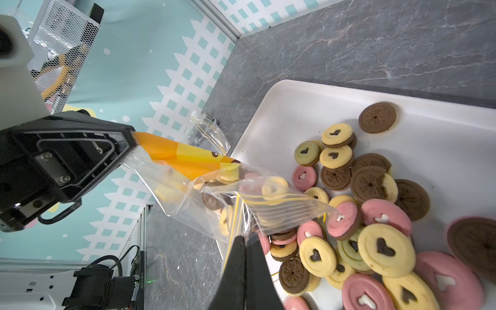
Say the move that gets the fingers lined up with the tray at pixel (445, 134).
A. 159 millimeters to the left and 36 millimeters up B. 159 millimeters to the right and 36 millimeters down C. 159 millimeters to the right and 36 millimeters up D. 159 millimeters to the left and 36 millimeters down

C

